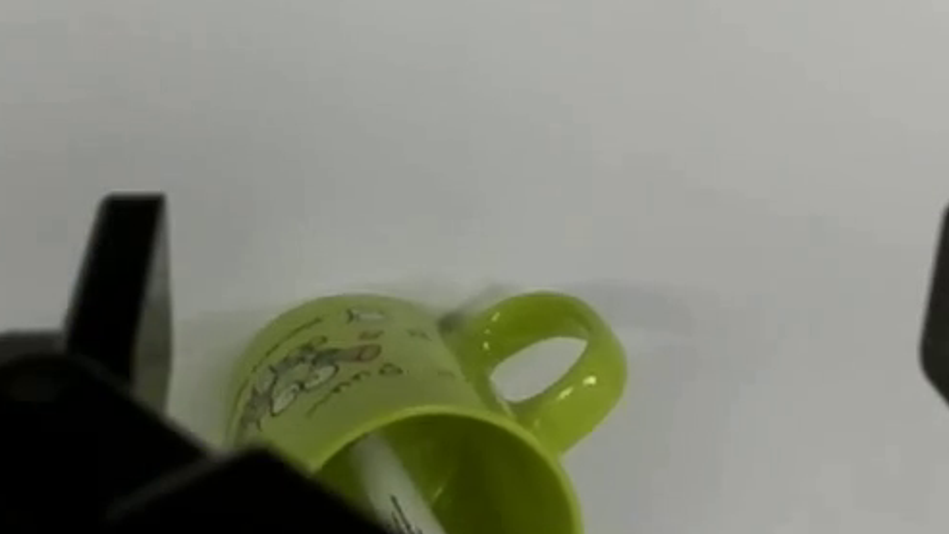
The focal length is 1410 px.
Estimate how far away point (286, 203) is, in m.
0.445
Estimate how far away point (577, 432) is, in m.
0.390
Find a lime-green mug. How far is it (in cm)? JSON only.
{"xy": [355, 369], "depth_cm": 39.0}
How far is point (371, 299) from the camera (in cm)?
45.1
